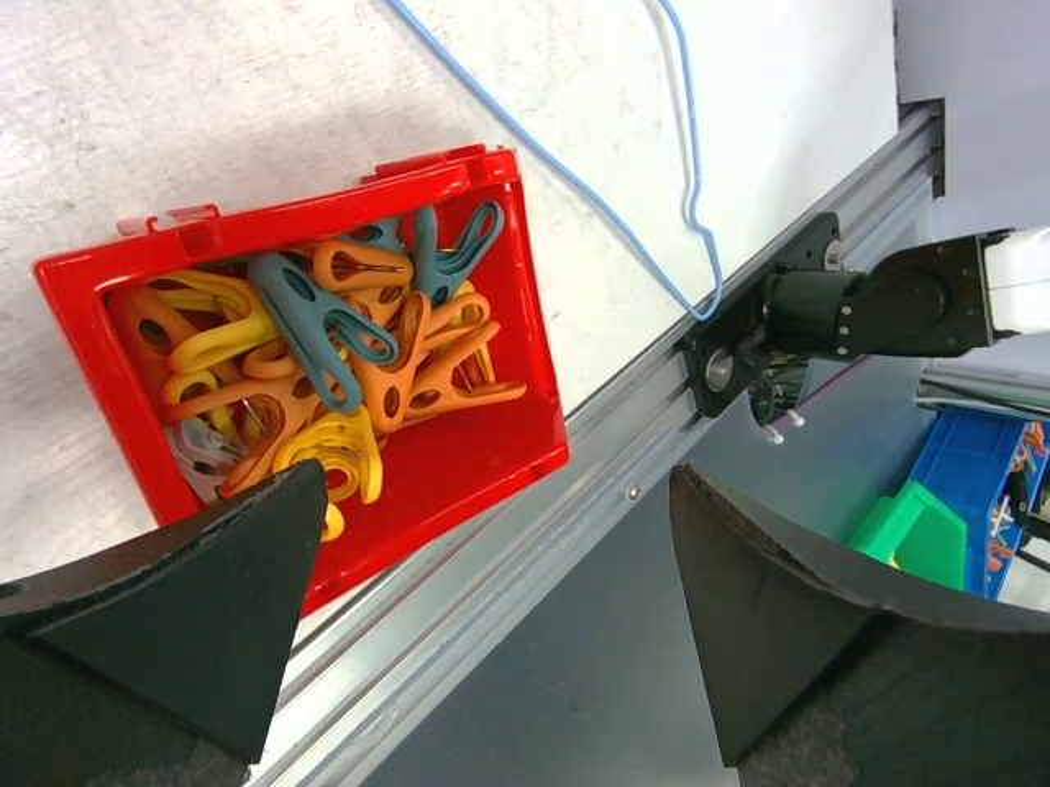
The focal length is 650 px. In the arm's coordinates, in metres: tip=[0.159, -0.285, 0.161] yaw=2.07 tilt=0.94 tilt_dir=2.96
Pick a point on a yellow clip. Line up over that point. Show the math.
Yellow clip: at (227, 295)
Going straight down, the gripper lands at: (336, 409)
Gap right in the image ≈ -0.025 m
Gap up in the image ≈ 0.038 m
Image right, in the arm's axes = (cos(yaw), sin(yaw)) = (cos(2.07), sin(2.07)) = (-0.479, 0.878)
Image up, in the arm's axes = (-sin(yaw), cos(yaw)) = (-0.878, -0.479)
Move = gap right × image right + gap up × image up = -0.025 × (-0.479, 0.878) + 0.038 × (-0.878, -0.479) = (-0.021, -0.040) m
Target = tip + move = (0.159, -0.285) + (-0.021, -0.040) = (0.138, -0.325) m
Length of the move = √((-0.021)² + (-0.040)²) = 0.045 m
Lined up before the move (within 0.02 m)? 0.045 ≥ 0.02, so no
